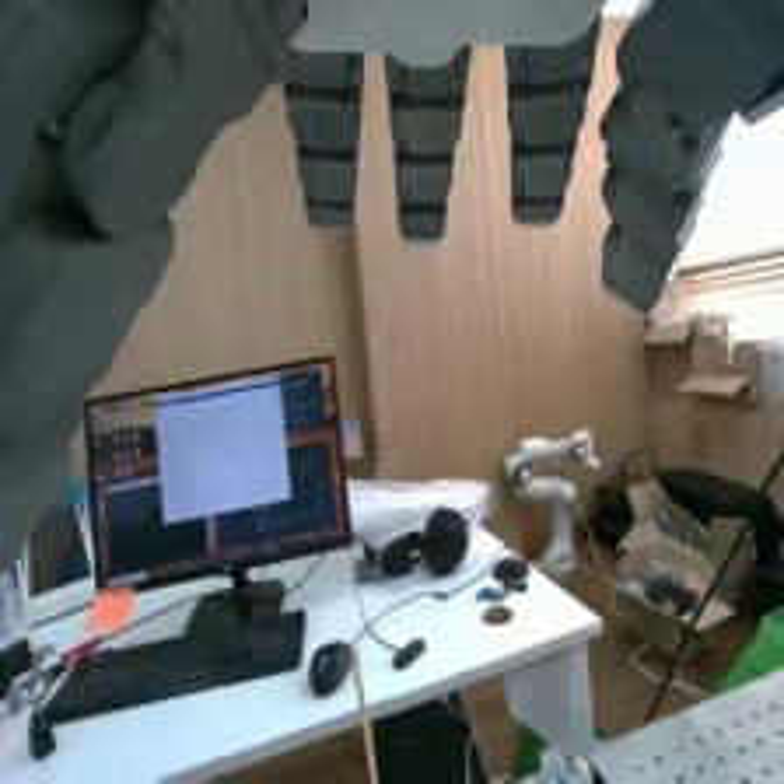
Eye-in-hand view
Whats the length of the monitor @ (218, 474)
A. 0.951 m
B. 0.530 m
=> B
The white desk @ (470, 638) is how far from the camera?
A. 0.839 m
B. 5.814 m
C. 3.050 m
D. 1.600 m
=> A
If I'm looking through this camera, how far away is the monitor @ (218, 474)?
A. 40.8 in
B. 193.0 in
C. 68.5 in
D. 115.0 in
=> A
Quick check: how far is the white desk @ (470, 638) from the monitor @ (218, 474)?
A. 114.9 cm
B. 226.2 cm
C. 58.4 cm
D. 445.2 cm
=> C
